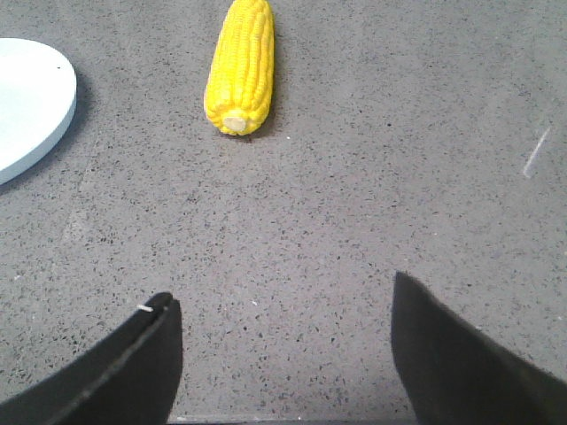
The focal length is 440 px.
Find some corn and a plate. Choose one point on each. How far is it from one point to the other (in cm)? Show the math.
Corn: at (240, 65), depth ≈ 33.6 cm
Plate: at (27, 101), depth ≈ 37.8 cm
Difference in the image plane ≈ 18.8 cm
Depth difference = 37.8 − 33.6 = 4.2 cm
Distance = √(difference in the image plane² + depth difference²) = √(18.8² + 4.2²) = 19.3 cm
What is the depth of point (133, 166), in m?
0.337
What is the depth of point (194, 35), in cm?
43.9
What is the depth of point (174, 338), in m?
0.109
